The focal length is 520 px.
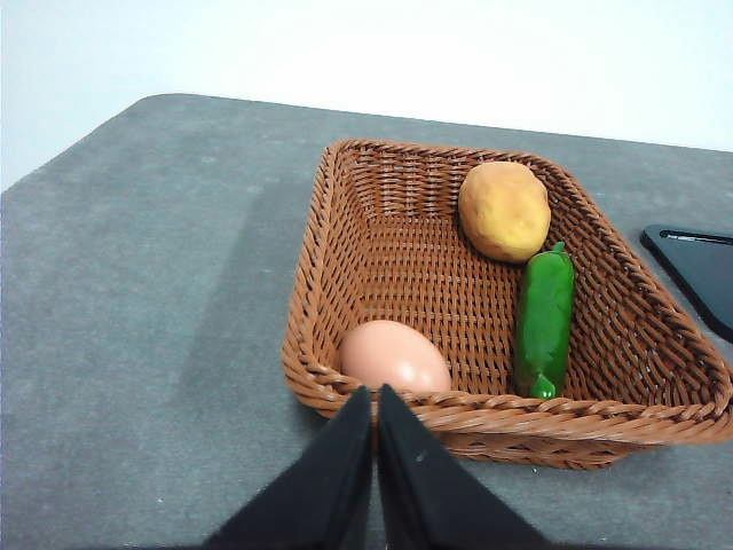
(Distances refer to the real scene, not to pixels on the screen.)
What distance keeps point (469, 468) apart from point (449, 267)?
16.4 cm

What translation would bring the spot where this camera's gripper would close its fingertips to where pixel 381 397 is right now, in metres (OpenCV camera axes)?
(0.000, -0.003, -0.009)

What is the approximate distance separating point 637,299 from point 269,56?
55.3 cm

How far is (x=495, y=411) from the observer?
19.8 centimetres

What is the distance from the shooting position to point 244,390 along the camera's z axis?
27.2 cm

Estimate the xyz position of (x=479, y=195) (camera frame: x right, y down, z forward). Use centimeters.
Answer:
(7.5, -5.8, 37.5)

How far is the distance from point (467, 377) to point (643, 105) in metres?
0.585

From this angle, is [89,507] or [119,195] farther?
[119,195]

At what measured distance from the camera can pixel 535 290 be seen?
314 millimetres

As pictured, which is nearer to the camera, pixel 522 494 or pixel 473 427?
pixel 473 427

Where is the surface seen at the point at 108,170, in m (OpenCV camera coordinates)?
(-0.241, -0.095, 0.473)

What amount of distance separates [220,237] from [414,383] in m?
0.228

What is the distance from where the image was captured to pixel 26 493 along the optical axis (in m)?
0.213

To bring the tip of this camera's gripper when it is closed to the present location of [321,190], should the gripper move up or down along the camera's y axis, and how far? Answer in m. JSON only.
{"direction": "up", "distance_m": 0.086}

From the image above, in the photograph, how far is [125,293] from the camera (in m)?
0.329

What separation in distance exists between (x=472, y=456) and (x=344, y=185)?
0.219 metres

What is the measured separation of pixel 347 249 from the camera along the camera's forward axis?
34.0 centimetres

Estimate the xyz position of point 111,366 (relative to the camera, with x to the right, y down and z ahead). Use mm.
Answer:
(-140, 48, 277)

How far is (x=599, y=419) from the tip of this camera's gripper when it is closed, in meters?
0.117

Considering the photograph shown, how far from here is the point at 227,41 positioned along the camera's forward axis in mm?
653

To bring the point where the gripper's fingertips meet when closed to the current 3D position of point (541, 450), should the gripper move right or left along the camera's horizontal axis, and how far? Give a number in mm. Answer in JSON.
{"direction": "right", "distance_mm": 74}

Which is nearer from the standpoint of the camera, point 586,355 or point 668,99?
point 586,355

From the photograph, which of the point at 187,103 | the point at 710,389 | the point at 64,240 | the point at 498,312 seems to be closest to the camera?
the point at 710,389

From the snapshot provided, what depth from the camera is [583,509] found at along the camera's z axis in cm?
23.6

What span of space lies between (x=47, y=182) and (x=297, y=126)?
0.924 feet

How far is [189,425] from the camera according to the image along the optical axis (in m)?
0.250

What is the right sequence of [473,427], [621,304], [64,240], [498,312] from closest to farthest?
1. [473,427]
2. [621,304]
3. [498,312]
4. [64,240]
